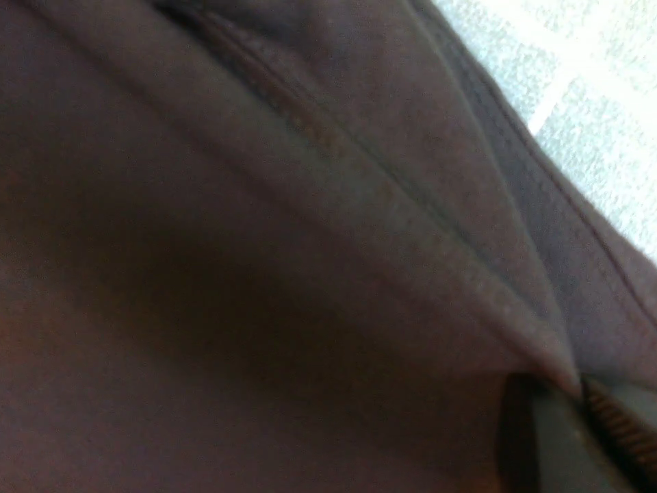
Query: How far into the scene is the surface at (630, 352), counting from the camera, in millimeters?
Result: 129
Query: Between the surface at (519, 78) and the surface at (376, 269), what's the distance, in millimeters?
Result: 53
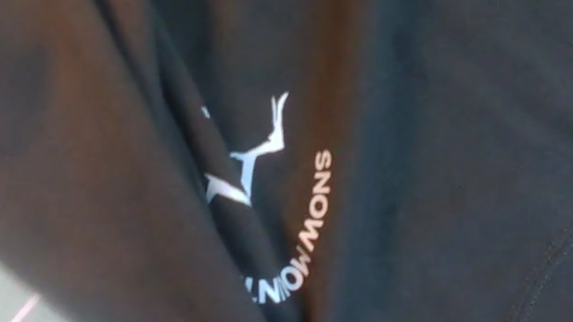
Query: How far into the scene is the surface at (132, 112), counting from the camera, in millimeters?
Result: 304
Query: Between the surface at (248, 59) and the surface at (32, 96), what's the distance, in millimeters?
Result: 79
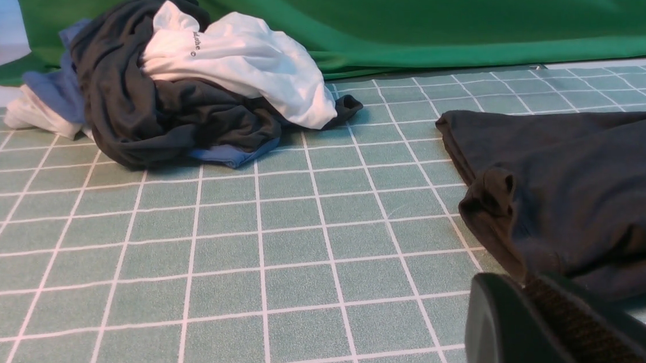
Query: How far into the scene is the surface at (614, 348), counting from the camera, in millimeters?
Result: 86
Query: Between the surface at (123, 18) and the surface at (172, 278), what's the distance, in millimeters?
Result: 278
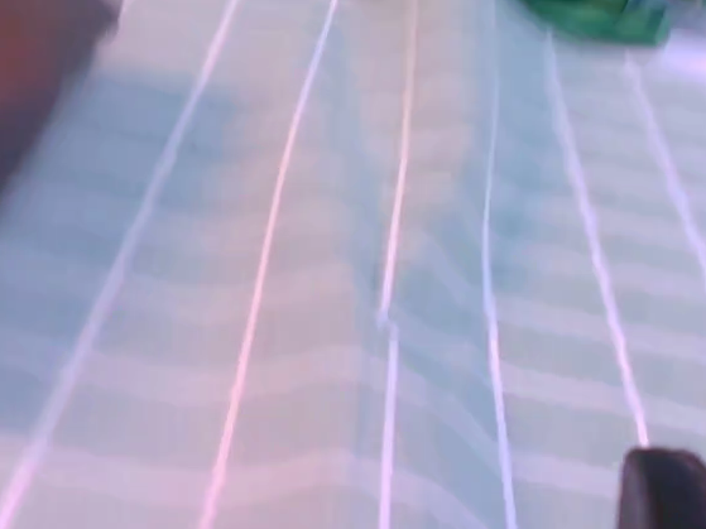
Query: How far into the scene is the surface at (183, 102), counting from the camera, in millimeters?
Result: 496
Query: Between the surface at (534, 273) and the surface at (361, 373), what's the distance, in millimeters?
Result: 119
